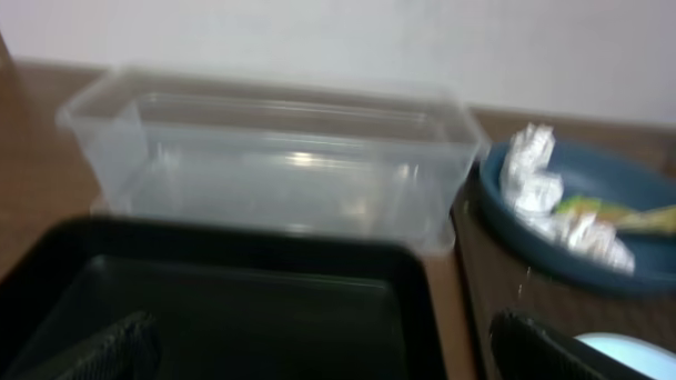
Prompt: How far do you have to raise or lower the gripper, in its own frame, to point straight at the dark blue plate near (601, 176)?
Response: 7.7 centimetres down

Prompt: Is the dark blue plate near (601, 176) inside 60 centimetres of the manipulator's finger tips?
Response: yes

